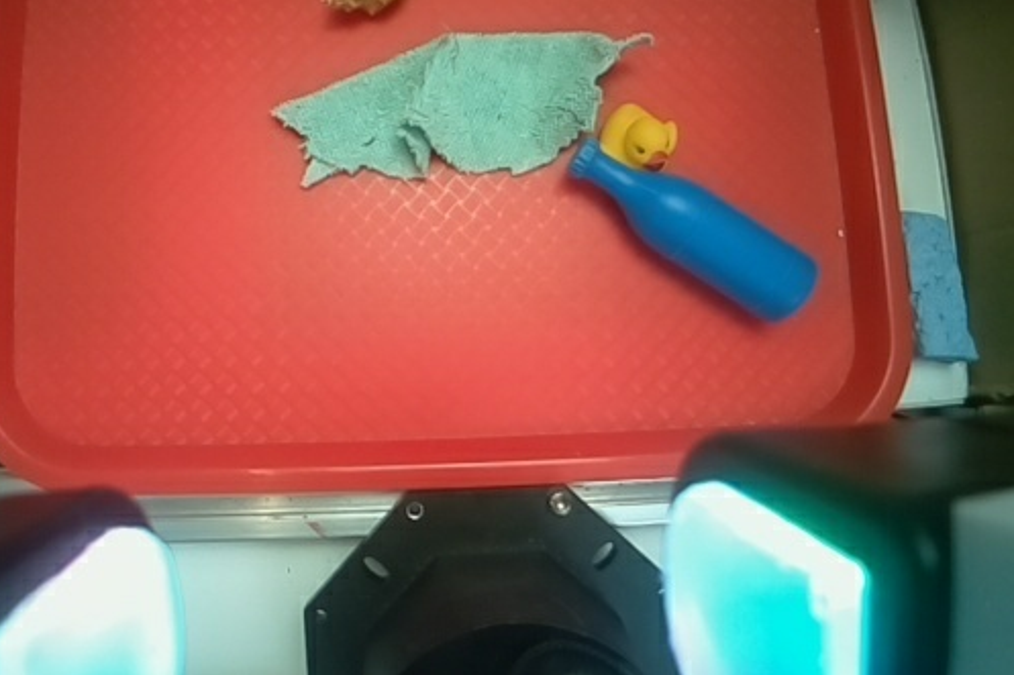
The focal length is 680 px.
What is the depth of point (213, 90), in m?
0.311
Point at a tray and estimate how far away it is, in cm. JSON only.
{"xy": [217, 388], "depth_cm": 30.0}
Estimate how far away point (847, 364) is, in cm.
29.9
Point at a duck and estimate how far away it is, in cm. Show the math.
Pixel: (639, 137)
Endpoints: (604, 122), (670, 154)
Apparent size = √((670 - 604)² + (154 - 122)²) = 73 px
True size ≈ 3.2 cm
Distance = focal length × true size / apparent size = 680 × 3.2 / 73 = 29.8 cm
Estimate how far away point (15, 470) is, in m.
0.289
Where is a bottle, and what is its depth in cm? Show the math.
Pixel: (704, 235)
Endpoints: (576, 154), (806, 301)
Apparent size = √((806 - 576)² + (301 - 154)²) = 273 px
True size ≈ 11.5 cm
Distance = focal length × true size / apparent size = 680 × 11.5 / 273 = 28.6 cm
